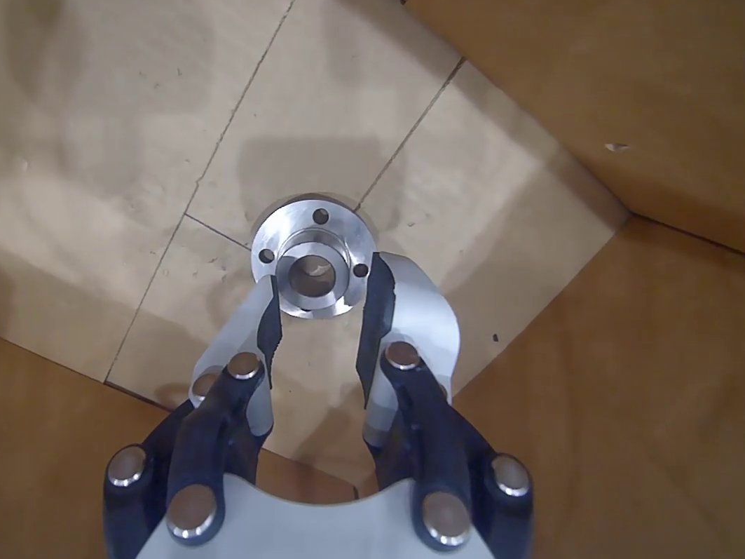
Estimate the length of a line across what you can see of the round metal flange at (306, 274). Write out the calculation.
True size ≈ 5.3 cm
Opposite edges: (298, 316), (323, 198)
Size in pixels = √((323 - 298)² + (316 - 198)²) = 121 px
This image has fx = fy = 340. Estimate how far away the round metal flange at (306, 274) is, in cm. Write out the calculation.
Distance = focal length · true size / size in pixels = 340 · 5.3 / 121 = 14.9 cm
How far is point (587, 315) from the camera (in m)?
0.15
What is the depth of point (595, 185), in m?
0.14
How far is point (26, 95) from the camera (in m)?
0.12
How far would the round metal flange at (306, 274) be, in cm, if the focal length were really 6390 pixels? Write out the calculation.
Distance = focal length · true size / size in pixels = 6390 · 5.3 / 121 = 279.9 cm
